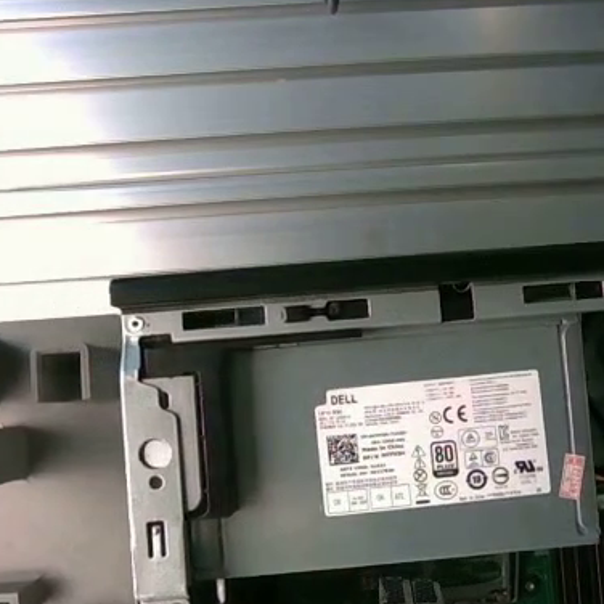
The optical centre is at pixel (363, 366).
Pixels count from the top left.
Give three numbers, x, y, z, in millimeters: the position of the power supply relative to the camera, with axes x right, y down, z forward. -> (11, 30, 217)
